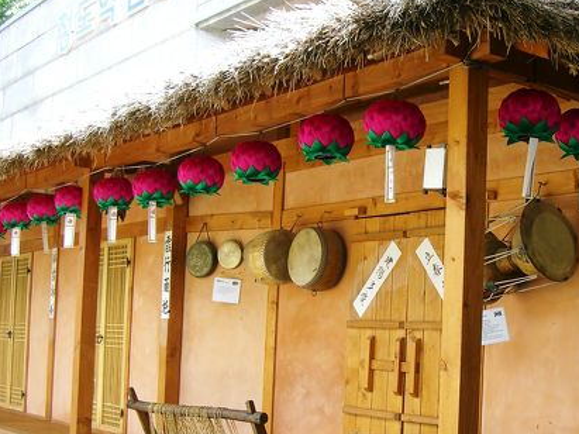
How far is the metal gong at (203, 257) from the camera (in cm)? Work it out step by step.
Opposite edges: (201, 239), (201, 278)
Actual size: about 30.1 cm
Size in the image = 278 - 239 = 39 px
Focal length: about 1000 px
Distance from the camera = focal length * actual size / size in the image = 1000 * 30.1 / 39 = 771.8 cm
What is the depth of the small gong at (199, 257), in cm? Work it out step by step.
Opposite edges: (201, 239), (201, 278)
Actual size: about 30.1 cm
Size in the image = 278 - 239 = 39 px
Distance from the camera = focal length * actual size / size in the image = 1000 * 30.1 / 39 = 771.8 cm
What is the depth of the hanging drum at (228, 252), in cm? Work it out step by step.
Opposite edges: (230, 239), (230, 270)
Actual size: about 24.5 cm
Size in the image = 270 - 239 = 31 px
Distance from the camera = focal length * actual size / size in the image = 1000 * 24.5 / 31 = 790.3 cm
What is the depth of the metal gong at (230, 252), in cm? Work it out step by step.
Opposite edges: (230, 238), (230, 270)
Actual size: about 24.7 cm
Size in the image = 270 - 238 = 32 px
Distance from the camera = focal length * actual size / size in the image = 1000 * 24.7 / 32 = 771.9 cm
